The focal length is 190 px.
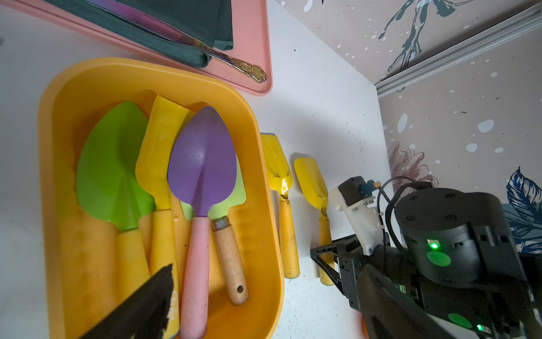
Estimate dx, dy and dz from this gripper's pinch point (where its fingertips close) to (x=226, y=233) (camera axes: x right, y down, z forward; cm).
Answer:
(-4.7, 2.0, 11.8)

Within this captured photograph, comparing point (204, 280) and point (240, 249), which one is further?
point (240, 249)

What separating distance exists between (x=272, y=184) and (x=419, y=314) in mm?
207

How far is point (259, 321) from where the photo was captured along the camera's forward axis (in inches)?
7.26

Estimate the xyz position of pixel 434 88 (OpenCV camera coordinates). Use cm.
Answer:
(54.6, -23.7, 62.1)

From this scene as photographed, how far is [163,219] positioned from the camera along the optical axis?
0.592 feet

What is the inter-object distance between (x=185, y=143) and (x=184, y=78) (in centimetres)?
5.7

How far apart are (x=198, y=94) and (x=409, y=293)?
289 millimetres

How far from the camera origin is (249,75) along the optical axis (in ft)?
0.975

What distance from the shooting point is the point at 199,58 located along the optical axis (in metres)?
0.243

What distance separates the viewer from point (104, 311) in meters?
0.151

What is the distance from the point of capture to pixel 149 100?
18.6 cm

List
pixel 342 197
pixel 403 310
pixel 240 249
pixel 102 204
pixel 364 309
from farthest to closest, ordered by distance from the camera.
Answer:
pixel 342 197 > pixel 240 249 > pixel 102 204 > pixel 364 309 > pixel 403 310

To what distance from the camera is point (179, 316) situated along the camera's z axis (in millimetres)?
170

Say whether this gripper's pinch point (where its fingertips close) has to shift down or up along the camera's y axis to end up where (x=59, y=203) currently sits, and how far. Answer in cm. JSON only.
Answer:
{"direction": "up", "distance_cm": 2.9}

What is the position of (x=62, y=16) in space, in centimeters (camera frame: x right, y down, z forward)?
(-18.4, -12.6, 17.0)

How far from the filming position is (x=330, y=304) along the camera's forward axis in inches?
13.05

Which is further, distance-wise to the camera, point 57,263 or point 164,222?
point 164,222

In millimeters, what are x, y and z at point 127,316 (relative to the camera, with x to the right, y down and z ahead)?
(-48, 48, 64)

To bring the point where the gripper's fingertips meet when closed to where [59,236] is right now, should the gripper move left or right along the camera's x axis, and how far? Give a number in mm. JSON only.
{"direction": "left", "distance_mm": 117}

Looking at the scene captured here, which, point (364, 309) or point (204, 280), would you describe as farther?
point (204, 280)

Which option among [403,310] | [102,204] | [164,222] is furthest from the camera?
[164,222]

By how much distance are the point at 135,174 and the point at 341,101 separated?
48.6 cm

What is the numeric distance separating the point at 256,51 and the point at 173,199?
256 mm

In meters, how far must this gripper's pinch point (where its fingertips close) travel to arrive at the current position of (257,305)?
0.134

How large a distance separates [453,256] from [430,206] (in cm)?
4.1

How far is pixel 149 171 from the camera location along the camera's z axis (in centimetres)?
17.3
